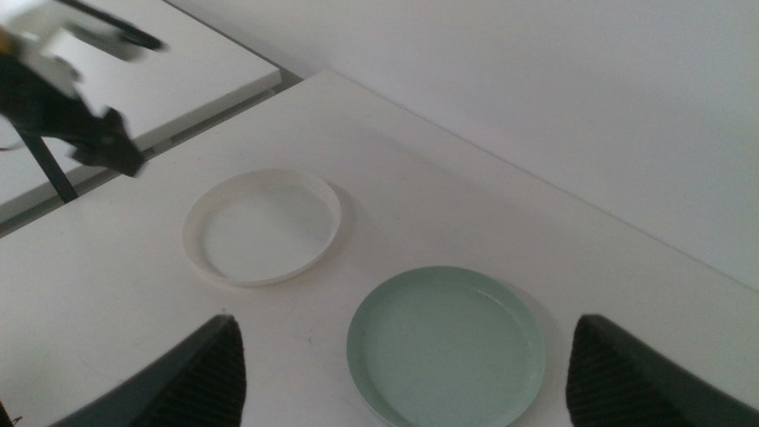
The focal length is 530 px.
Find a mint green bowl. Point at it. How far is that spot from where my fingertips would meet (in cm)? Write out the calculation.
Where the fingertips would meet: pixel (404, 360), depth ≈ 11.9 cm
Mint green bowl: pixel (446, 344), depth ≈ 53.0 cm
Ahead = object depth - fingertip depth = 53.0 - 11.9 = 41.1 cm
Right of the fingertips ≈ 6.7 cm
Down from the fingertips ≈ 9.5 cm
Distance = √(ahead² + right² + down²) = √(41.1² + 6.7² + 9.5²) = 42.7 cm
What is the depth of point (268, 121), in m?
0.82
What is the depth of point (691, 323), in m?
0.54
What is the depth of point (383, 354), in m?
0.52
